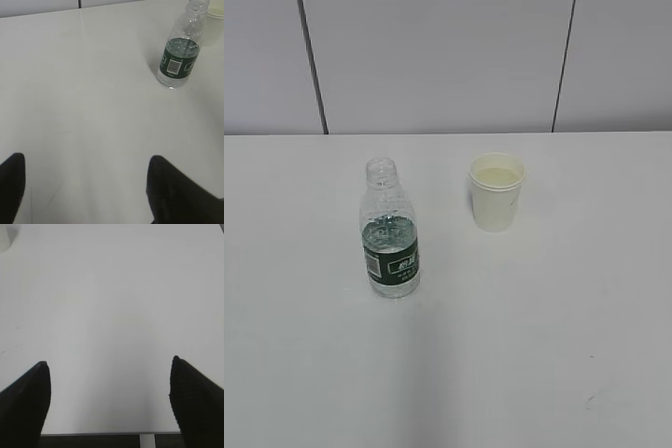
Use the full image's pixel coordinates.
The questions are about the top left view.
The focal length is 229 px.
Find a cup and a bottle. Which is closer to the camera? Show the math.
Cup: pixel (219, 19), depth ≈ 51.7 cm
Bottle: pixel (180, 49), depth ≈ 41.1 cm
Depths: 41.1 < 51.7
Closer: bottle
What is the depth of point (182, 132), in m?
0.405
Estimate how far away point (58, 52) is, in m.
0.562
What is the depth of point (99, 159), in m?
0.377
